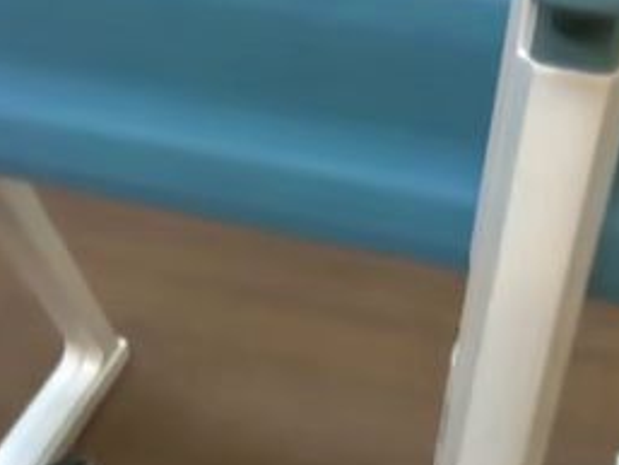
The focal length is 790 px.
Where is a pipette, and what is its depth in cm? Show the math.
Position in the image: (547, 246)
Edges: (478, 206), (601, 229)
Size in the image = √((601 − 478)² + (229 − 206)²) = 125 px
Actual size ≈ 2.6 cm
Distance = focal length × actual size ÷ size in the image = 790 × 2.6 ÷ 125 = 16.4 cm
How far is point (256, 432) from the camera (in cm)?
40.5
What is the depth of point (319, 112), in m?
0.184
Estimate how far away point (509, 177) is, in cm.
15.2
